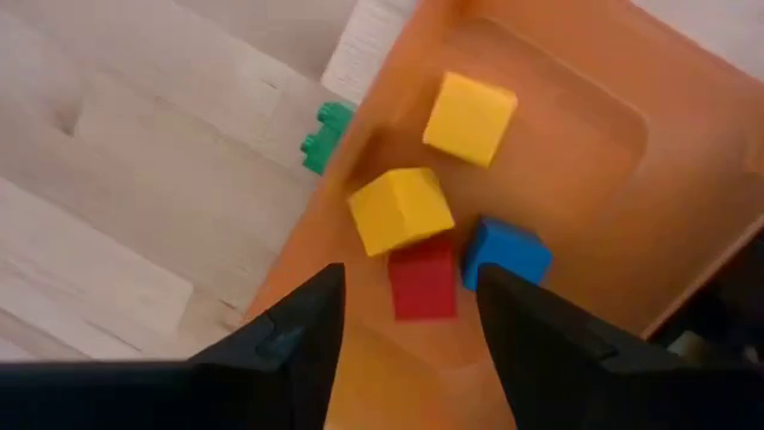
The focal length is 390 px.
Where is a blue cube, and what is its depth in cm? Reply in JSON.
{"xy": [504, 253], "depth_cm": 17.1}
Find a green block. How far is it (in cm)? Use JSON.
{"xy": [319, 136], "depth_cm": 16.8}
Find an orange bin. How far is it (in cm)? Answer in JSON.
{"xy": [573, 155], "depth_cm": 18.5}
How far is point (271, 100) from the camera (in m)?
0.20
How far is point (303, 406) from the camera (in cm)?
6.8
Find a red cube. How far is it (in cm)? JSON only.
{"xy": [420, 283], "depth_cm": 17.4}
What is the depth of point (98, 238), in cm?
23.6
